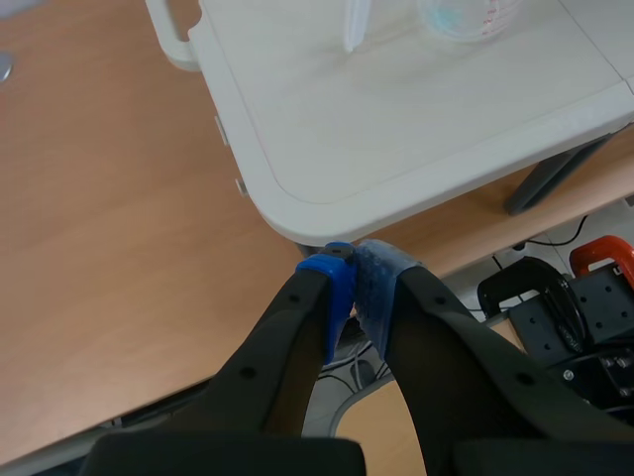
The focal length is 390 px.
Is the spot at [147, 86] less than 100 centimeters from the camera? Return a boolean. True
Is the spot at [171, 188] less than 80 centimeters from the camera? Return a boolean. True
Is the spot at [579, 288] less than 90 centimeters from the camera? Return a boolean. True
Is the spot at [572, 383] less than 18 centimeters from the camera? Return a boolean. False
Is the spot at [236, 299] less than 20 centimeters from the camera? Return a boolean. False
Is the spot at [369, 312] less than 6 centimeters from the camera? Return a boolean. False
